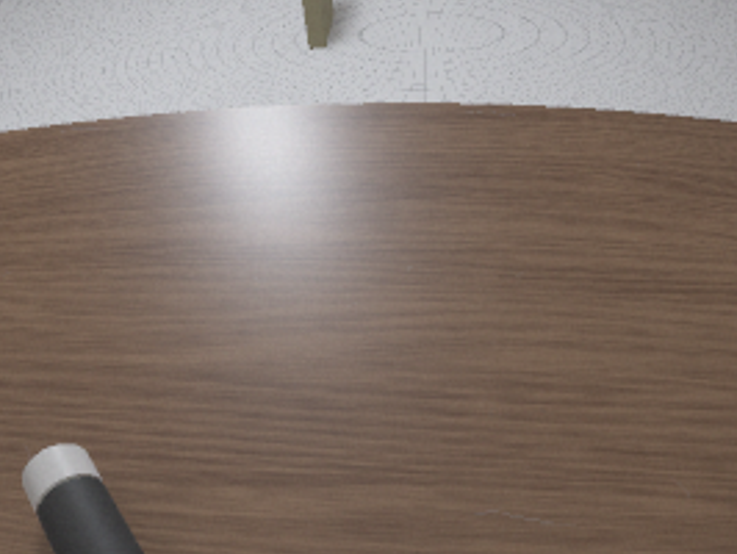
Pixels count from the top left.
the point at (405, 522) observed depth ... 6 inches
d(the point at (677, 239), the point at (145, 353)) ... 6 inches
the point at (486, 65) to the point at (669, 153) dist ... 76 inches
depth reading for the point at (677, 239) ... 9 inches
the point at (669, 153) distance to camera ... 10 inches
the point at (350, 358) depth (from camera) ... 8 inches
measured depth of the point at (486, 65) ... 82 inches
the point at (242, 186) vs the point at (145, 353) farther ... the point at (242, 186)
